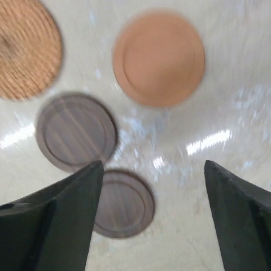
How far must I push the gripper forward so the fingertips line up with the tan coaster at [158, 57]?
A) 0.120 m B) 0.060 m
A
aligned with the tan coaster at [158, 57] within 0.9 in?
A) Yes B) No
A
